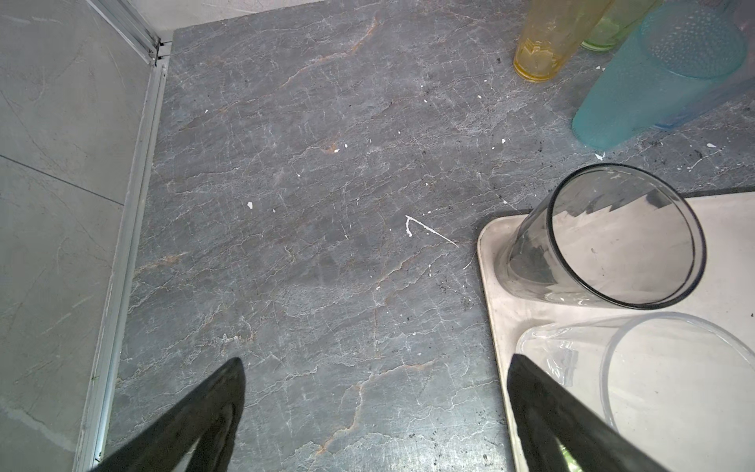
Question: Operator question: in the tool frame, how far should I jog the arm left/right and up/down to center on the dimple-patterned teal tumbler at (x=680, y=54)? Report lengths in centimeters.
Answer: Right by 26 cm, up by 11 cm.

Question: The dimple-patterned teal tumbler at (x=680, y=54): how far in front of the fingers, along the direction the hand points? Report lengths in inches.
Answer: Approximately 8 in.

